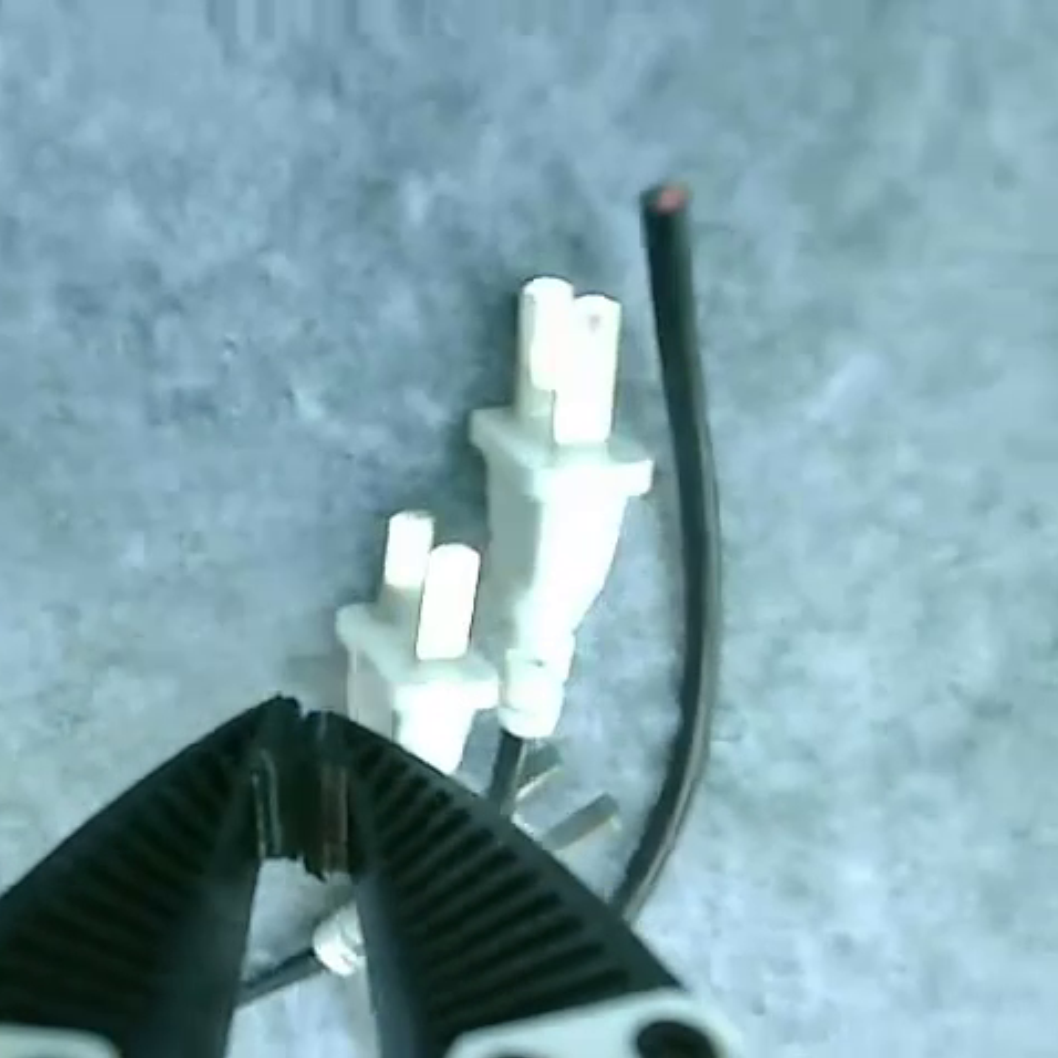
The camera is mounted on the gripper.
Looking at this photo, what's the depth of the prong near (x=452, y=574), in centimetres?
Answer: 13.2 cm
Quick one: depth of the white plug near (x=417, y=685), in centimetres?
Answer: 13.2 cm
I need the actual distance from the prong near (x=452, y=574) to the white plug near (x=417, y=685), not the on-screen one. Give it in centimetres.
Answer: 1.5 cm
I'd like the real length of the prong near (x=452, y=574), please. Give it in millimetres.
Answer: 16 mm
